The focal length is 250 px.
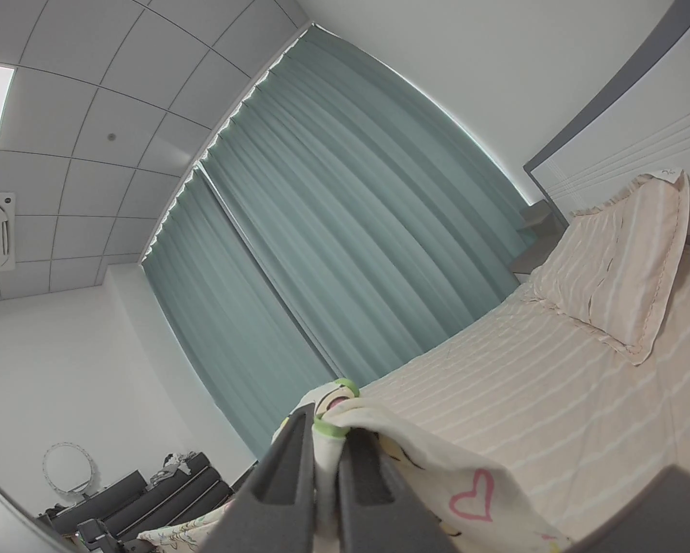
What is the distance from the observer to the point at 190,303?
2302 mm

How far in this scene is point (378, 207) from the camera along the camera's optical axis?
160.9cm

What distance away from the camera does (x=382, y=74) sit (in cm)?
148.0

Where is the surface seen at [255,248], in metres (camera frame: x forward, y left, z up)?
(1.933, 0.725, 0.227)

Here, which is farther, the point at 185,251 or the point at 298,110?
the point at 185,251

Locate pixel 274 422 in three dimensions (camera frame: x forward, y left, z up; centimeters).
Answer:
(211.6, 65.0, -139.7)

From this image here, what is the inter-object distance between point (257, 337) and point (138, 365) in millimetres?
1538

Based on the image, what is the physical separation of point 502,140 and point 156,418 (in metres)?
3.658

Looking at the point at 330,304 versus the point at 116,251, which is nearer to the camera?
the point at 330,304

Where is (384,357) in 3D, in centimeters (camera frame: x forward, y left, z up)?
(170.4, -28.0, -56.3)

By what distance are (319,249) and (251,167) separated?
3.064 ft

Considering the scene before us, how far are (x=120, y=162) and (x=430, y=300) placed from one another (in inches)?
103.69

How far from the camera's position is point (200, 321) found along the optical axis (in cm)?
227.6

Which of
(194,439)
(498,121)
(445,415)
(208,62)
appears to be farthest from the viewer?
(194,439)

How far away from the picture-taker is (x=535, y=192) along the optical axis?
1.154 metres

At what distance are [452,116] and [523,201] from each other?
683 mm

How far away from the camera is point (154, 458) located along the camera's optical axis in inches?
66.77

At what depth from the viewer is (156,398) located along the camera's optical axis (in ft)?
6.695

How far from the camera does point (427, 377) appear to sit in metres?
1.031

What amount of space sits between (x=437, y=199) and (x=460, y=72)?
2.459 ft

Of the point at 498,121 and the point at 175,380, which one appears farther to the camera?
the point at 175,380

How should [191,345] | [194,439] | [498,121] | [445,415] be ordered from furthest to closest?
[191,345] > [194,439] > [498,121] > [445,415]

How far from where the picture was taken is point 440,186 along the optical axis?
1.483 m
